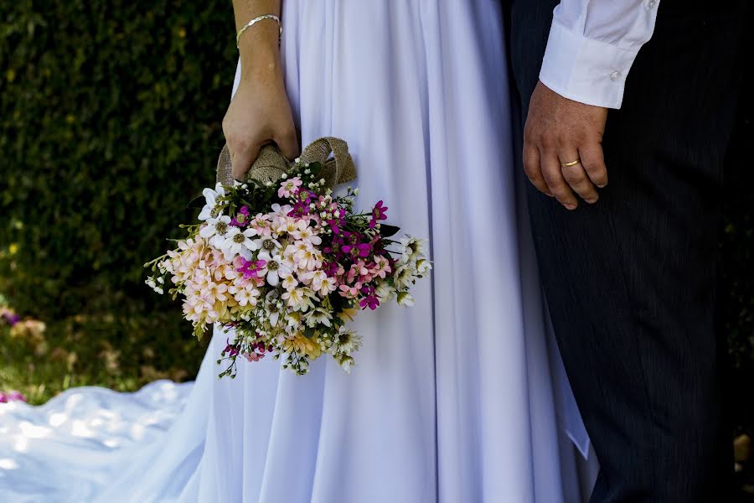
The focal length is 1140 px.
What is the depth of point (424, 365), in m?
1.376
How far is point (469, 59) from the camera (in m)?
1.373
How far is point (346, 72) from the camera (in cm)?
137.3
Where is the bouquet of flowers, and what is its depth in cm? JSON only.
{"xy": [287, 267], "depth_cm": 121.3}
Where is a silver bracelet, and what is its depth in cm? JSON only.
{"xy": [255, 23], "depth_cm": 143.4}
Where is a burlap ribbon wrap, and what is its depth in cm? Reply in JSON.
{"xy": [281, 164], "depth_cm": 137.5}
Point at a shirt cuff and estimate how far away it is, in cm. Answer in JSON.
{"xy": [585, 68], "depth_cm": 116.5}
